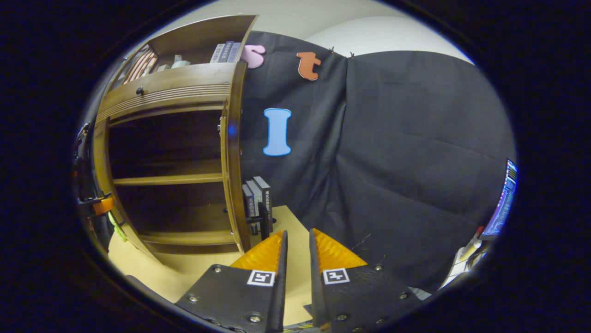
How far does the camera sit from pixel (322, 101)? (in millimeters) 836 mm
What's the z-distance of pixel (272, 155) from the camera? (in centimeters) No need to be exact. 82 cm
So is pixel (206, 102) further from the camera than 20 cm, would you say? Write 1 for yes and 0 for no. 1
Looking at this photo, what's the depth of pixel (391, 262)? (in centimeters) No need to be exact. 58 cm
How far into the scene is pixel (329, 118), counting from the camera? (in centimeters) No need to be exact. 88 cm
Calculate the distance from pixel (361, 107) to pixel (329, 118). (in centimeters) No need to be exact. 22 cm
